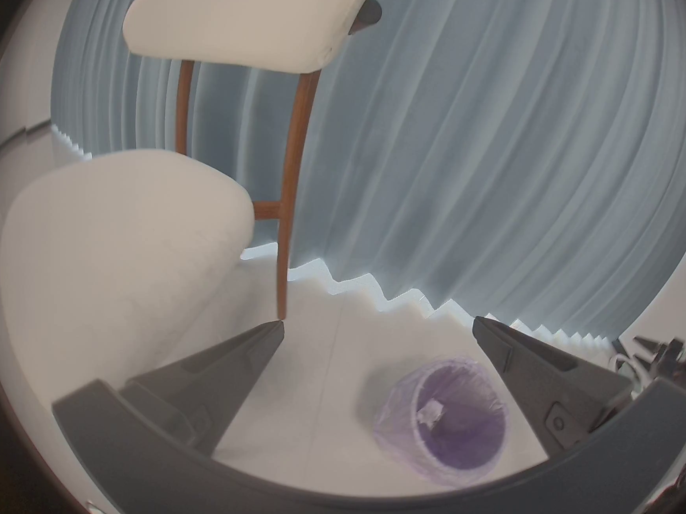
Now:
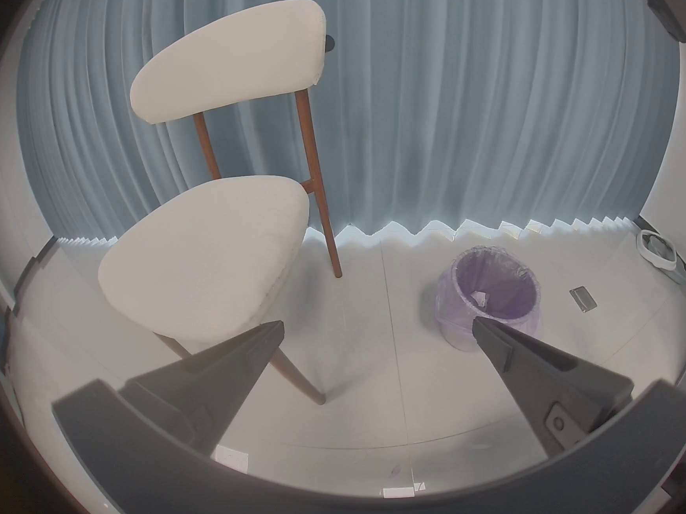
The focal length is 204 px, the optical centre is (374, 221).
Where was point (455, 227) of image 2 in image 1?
[435, 306]
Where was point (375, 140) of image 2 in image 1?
[385, 180]
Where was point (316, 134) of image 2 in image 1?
[318, 145]
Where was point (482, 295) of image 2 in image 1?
[438, 407]
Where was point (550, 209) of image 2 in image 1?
[541, 314]
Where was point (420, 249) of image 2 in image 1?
[387, 317]
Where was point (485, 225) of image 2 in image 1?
[468, 312]
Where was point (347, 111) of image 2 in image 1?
[366, 132]
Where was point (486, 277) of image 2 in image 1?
[451, 392]
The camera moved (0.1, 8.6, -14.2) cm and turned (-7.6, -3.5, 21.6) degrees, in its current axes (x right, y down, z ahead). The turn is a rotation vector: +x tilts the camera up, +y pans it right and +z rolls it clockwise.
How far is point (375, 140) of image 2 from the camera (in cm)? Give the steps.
In image 1: (385, 180)
Lens distortion: small
Without the rotation = (385, 180) rotated by (7.6, 3.5, -21.6) degrees = (376, 148)
Disparity in y = 148 − 140 = 8 px, too small to triangulate
Depth by eye ≈ 65.5 cm
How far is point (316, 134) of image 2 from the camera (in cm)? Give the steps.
In image 1: (318, 145)
Lens distortion: small
Without the rotation = (318, 145) rotated by (7.6, 3.5, -21.6) degrees = (299, 140)
Disparity in x = 299 − 316 = -17 px
Pixels from centre = 299 − 374 = -75 px
Depth = (focal length × move right − pixels from centre × move ahead) ÷ disparity = (204 × 0.1 − (-75) × (-14.2)) ÷ (-17) = (20.4 − 1065) ÷ (-17) = -1044.6 ÷ (-17) = 61.4 cm
